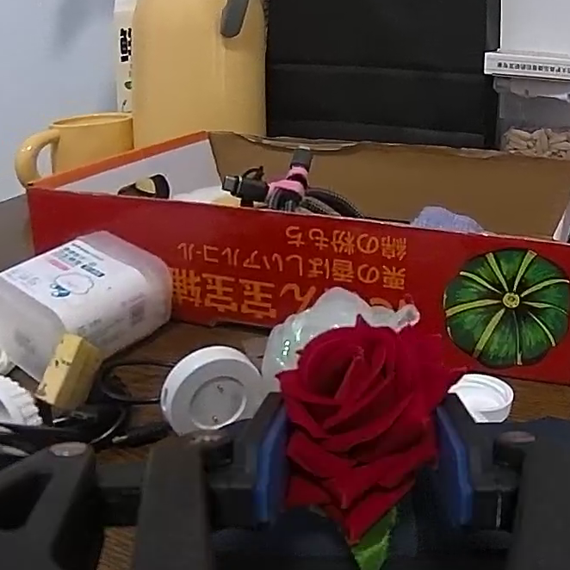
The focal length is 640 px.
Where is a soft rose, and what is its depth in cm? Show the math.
Position in the image: (362, 412)
Edge pixels: (310, 508), (401, 328)
Size in pixels = sqrt((401 - 310)^2 + (508 - 328)^2) = 202 px
Actual size ≈ 4.3 cm
Distance = focal length * actual size / size in pixels = 640 * 4.3 / 202 = 13.6 cm
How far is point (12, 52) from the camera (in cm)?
95.9
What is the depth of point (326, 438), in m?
0.125
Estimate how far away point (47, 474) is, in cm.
8.0
